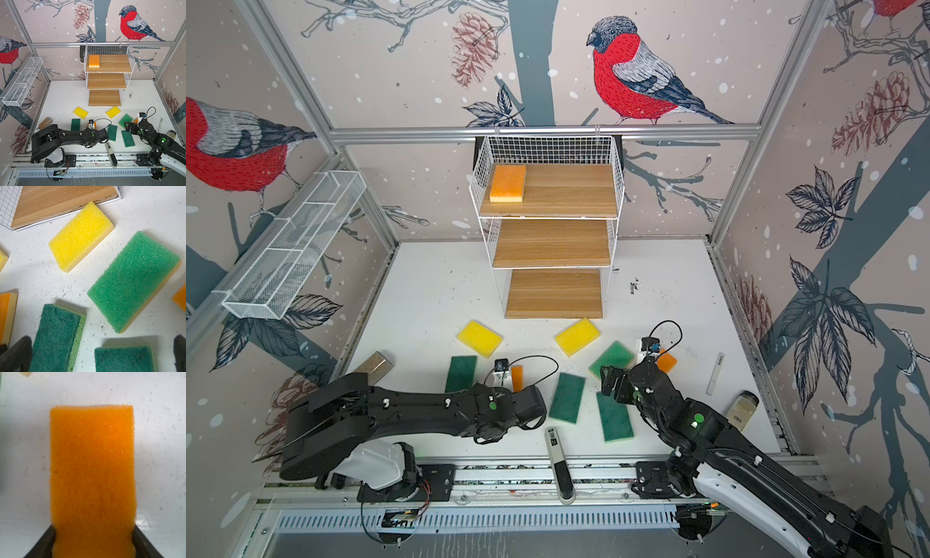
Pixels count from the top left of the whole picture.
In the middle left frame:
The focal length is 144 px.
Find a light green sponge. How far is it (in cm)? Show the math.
Location: (133, 281)
Edge pixels: (103, 315), (161, 244)
Span in the image = √((161 − 103)² + (315 − 244)²) = 92 px
Actual span ≈ 11.4 cm
Distance from the camera = focal length × actual span ÷ span in the image = 144 × 11.4 ÷ 92 = 17.8 cm
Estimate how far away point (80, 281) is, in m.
0.245
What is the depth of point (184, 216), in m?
0.205
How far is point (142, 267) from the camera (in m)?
0.186
